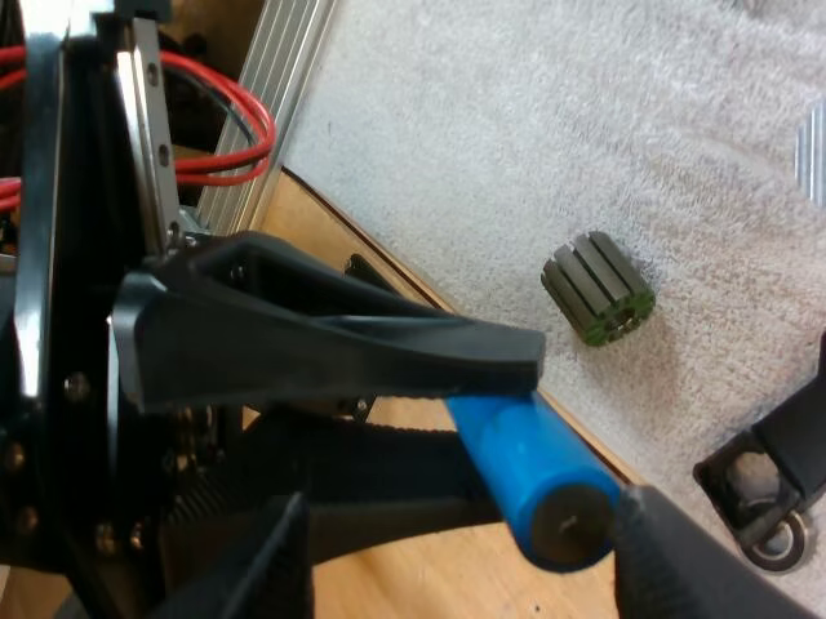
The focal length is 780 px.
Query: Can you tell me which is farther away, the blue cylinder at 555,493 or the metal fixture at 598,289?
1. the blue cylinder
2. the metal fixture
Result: 2.
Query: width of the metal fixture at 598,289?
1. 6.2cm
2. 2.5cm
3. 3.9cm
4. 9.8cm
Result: 3.
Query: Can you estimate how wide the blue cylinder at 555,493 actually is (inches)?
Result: 0.7in
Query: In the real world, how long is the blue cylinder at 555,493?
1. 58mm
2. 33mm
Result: 2.
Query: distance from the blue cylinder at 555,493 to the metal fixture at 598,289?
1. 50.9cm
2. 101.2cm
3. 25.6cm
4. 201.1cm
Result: 3.
